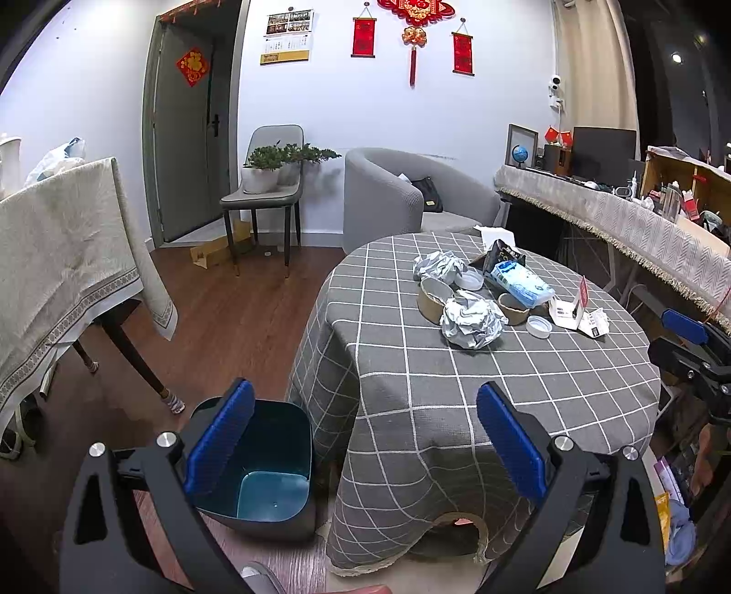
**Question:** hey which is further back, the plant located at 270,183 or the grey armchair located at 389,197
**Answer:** The plant

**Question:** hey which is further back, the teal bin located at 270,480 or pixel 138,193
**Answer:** Pixel 138,193

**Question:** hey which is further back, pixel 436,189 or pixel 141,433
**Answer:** Pixel 436,189

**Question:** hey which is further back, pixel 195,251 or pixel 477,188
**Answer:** Pixel 195,251

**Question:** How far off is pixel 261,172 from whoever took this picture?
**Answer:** Around 1.28 m

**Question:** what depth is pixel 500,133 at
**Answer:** Around 1.45 m

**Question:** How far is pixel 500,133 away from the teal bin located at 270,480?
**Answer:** Around 2.12 m

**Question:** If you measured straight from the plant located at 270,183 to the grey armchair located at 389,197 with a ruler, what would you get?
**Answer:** Around 0.72 m

